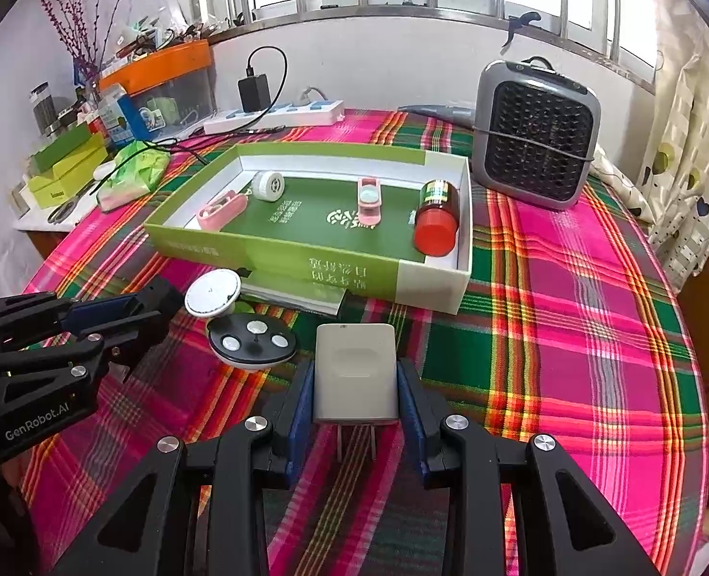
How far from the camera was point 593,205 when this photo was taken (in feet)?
0.834

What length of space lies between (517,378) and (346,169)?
0.230m

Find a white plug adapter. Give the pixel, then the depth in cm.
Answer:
[355, 373], 10.8 cm

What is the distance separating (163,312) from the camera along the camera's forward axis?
14.0 centimetres

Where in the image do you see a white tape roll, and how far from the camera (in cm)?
(268, 187), 23.4 cm

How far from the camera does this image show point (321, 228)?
221 millimetres

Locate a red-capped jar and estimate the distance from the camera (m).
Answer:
(434, 220), 0.178 m

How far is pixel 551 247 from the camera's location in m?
0.202

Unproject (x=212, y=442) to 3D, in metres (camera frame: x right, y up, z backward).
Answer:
(-0.042, -0.045, -0.071)

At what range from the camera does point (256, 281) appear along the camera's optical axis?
17.9 centimetres

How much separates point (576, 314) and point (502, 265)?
0.212 ft

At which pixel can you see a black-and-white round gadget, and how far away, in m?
[253,345], 0.135 m

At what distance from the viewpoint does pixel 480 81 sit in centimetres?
19.7

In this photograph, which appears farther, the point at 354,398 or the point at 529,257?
the point at 529,257

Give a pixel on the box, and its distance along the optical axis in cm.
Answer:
(427,282), 15.2 cm

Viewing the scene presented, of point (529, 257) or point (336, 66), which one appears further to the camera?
point (336, 66)

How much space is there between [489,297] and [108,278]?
1.034 ft

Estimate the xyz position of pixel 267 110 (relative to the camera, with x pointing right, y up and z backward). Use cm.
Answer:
(-13.9, 28.6, -40.1)

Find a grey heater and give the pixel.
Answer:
(538, 135)

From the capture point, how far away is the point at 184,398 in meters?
0.136

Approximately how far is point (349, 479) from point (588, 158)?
0.967ft

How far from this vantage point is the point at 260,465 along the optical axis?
0.064 meters

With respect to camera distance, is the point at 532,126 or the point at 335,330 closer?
the point at 335,330
